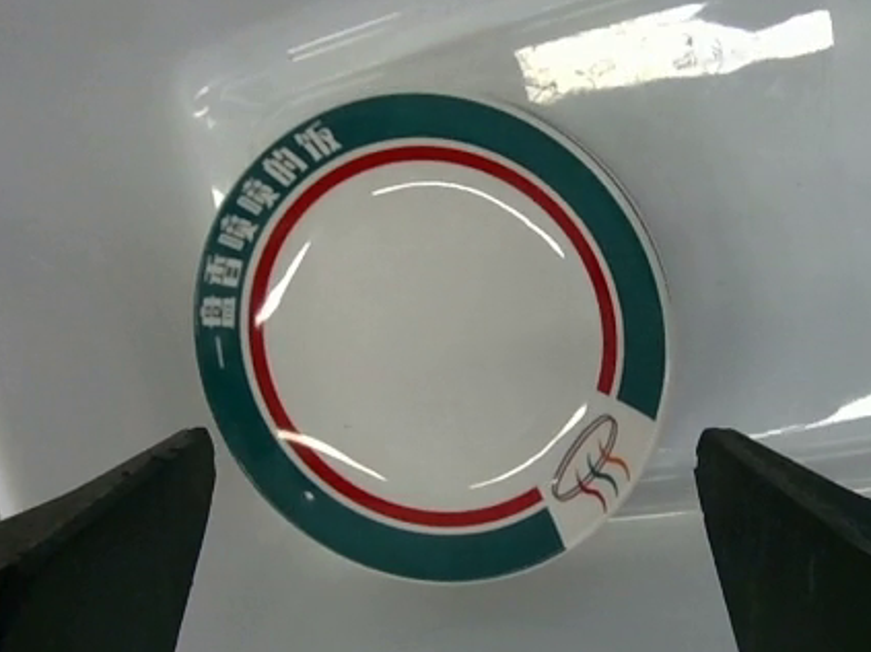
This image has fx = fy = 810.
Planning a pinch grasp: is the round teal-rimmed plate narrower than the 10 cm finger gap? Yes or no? No
